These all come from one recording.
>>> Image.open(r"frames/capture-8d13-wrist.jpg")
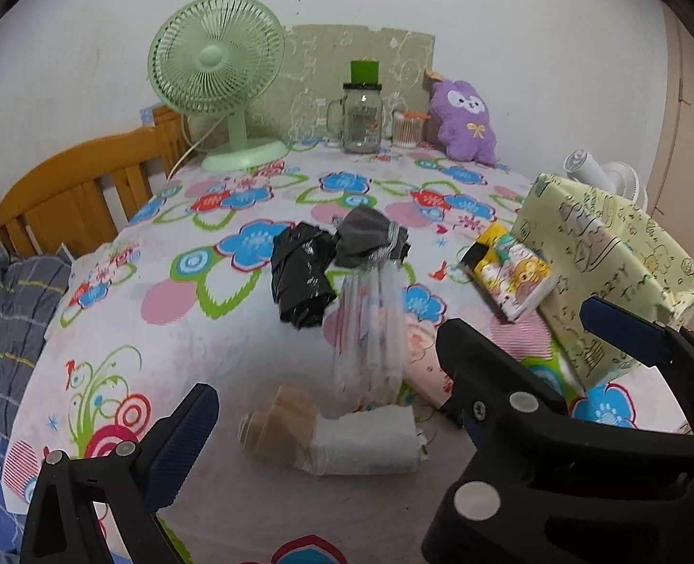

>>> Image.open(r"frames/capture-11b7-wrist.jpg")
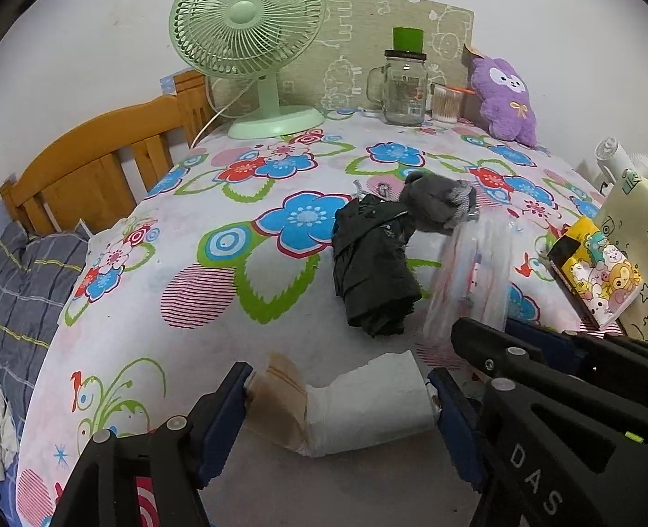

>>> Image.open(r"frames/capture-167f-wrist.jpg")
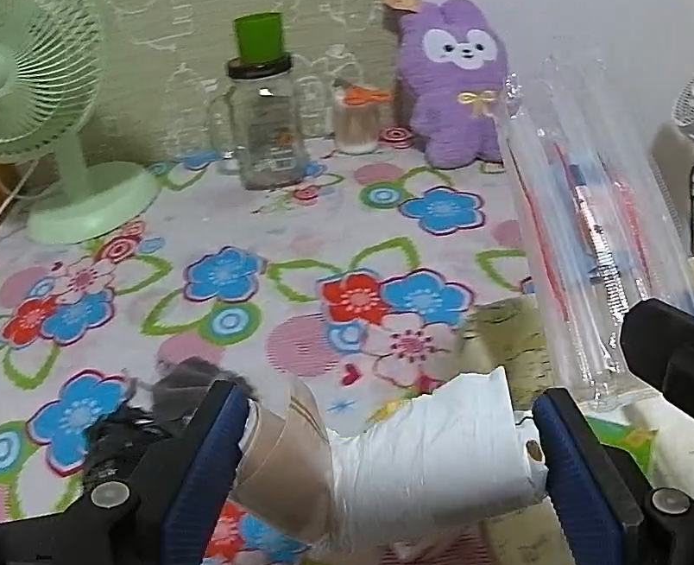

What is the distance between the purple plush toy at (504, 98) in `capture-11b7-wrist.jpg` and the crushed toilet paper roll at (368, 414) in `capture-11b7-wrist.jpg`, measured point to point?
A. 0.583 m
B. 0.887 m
A. 0.583 m
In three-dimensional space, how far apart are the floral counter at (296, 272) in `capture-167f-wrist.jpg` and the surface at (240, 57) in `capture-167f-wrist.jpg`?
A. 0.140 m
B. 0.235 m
B. 0.235 m
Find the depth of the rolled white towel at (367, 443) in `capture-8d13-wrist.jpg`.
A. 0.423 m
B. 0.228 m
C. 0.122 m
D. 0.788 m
C. 0.122 m
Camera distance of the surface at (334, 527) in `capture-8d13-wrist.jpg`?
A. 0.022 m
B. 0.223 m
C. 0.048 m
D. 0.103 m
D. 0.103 m
